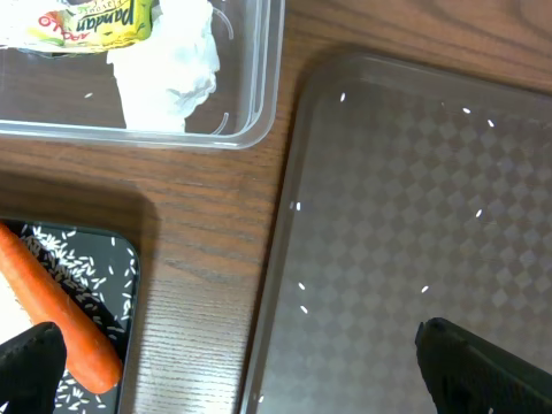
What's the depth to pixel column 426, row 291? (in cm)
30.4 cm
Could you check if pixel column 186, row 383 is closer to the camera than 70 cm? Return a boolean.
true
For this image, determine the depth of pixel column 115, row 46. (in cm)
22.2 cm
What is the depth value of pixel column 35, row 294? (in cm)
22.9 cm
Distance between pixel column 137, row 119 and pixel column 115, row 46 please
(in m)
0.047 m
